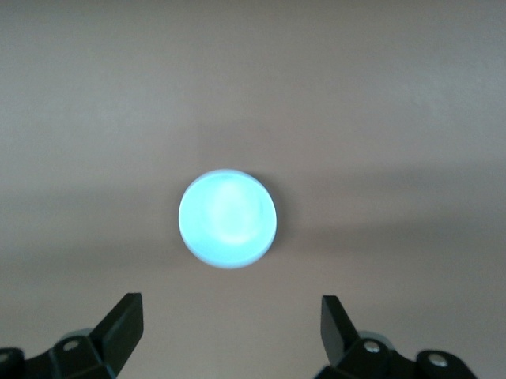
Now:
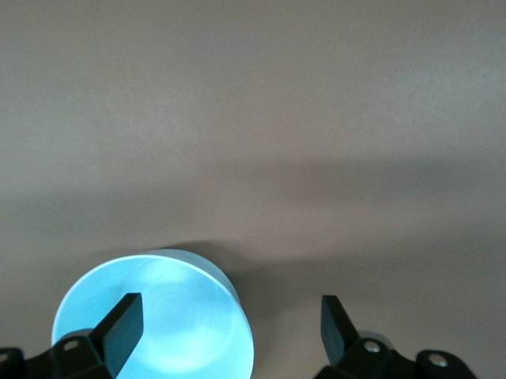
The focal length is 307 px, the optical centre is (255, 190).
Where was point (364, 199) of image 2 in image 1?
[336, 152]
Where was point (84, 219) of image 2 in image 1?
[186, 158]
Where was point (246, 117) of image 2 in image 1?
[275, 106]
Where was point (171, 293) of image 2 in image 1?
[231, 200]
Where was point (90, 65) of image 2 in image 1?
[194, 76]
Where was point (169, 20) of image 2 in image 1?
[237, 55]
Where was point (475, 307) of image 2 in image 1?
[395, 214]
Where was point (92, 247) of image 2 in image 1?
[189, 174]
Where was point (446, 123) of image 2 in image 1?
[381, 112]
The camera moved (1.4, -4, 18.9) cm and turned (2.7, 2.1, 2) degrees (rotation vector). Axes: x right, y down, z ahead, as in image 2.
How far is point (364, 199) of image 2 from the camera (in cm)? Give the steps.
Match in image 1: (336, 152)
Lens distortion: small
Without the rotation = (336, 152) rotated by (-2.7, -2.1, -2) degrees = (323, 164)
Parallax in x = 323 − 364 = -41 px
Pixels from centre = 323 − 255 = 68 px
Depth = (focal length × move right − pixels from centre × move ahead) / parallax = (307 × 1.4 − 68 × 18.9) / (-41) = (429.8 − 1285.2) / (-41) = -855.4 / (-41) = 20.9 cm
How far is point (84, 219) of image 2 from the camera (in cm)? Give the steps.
Match in image 1: (186, 158)
Lens distortion: small
Without the rotation = (186, 158) rotated by (-2.7, -2.1, -2) degrees = (174, 175)
Parallax in x = 174 − 84 = 90 px
Pixels from centre = 174 − 255 = -81 px
Depth = (focal length × move right − pixels from centre × move ahead) / parallax = (307 × 1.4 − (-81) × 18.9) / 90 = (429.8 − (-1530.9)) / 90 = 1960.7 / 90 = 21.8 cm
